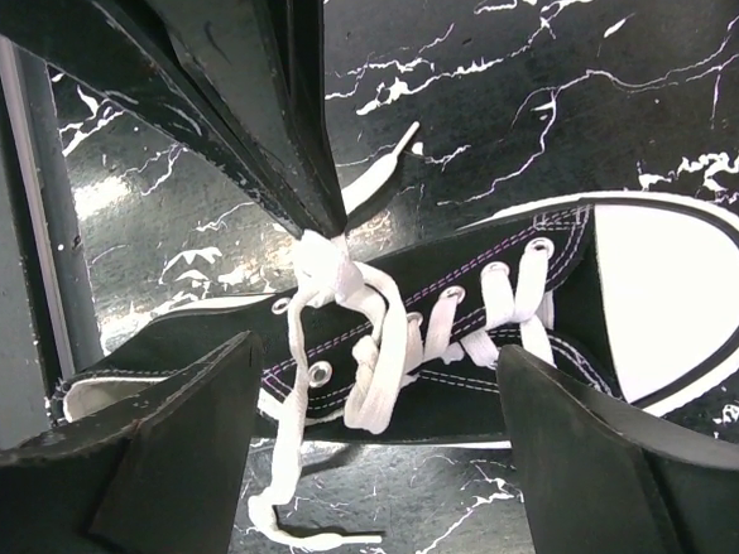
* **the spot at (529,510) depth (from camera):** 11 cm.
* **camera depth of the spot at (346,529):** 22 cm.
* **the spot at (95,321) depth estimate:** 28 cm.
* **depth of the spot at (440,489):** 21 cm.
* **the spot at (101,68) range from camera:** 8 cm.
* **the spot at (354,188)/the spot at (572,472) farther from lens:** The spot at (354,188).
